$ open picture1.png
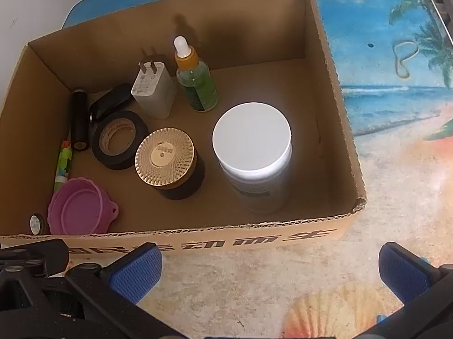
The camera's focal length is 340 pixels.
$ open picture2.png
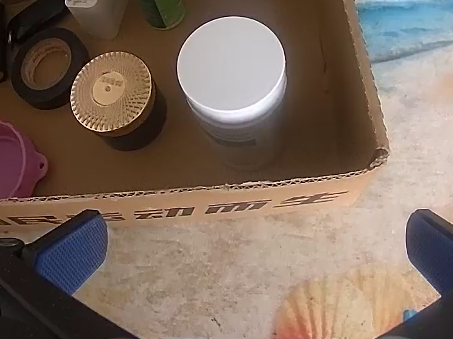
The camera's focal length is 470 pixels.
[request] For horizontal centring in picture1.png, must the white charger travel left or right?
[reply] right
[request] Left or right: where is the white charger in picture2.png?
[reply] left
